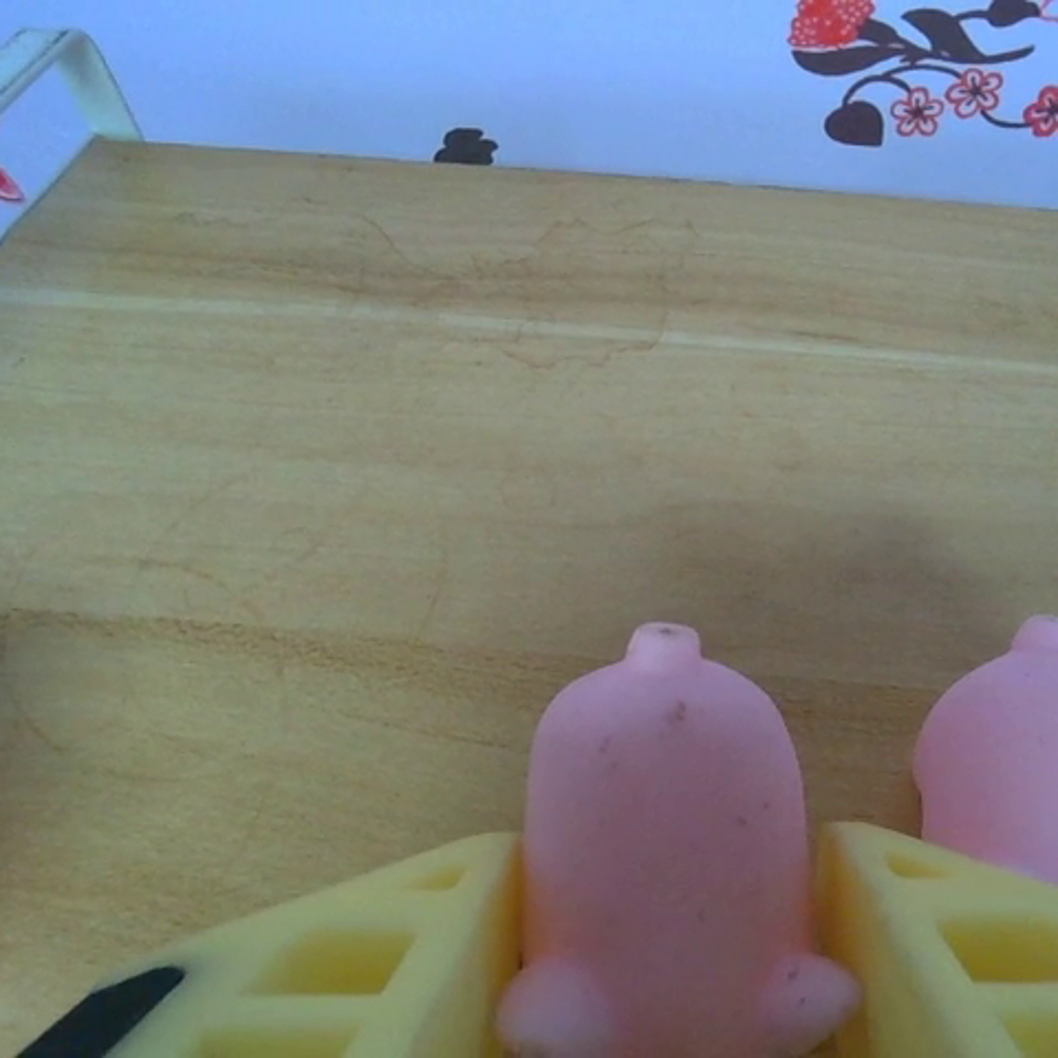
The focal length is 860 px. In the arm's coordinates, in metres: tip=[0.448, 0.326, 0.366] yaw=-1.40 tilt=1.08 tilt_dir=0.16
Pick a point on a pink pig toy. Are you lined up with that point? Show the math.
Pink pig toy: at (664, 803)
Going straight down, the gripper lands at: (674, 866)
Offset right in the picture ~ -0.001 m
Offset up in the picture ~ 0.000 m
Picture right, in the arm's axes = (cos(yaw), sin(yaw)) = (cos(-1.40), sin(-1.40)) = (0.170, -0.985)
Picture up, in the arm's axes = (-sin(yaw), cos(yaw)) = (0.985, 0.170)
Move = offset right * picture right + offset up * picture up = -0.001 * (0.170, -0.985) + 0.000 * (0.985, 0.170) = (0.000, 0.001) m
Target = tip + move = (0.448, 0.326) + (0.000, 0.001) = (0.448, 0.327) m
Length of the move = sqrt(0.000**2 + 0.001**2) = 0.001 m
Lined up (within 0.02 m)? 0.001 < 0.02, so yes
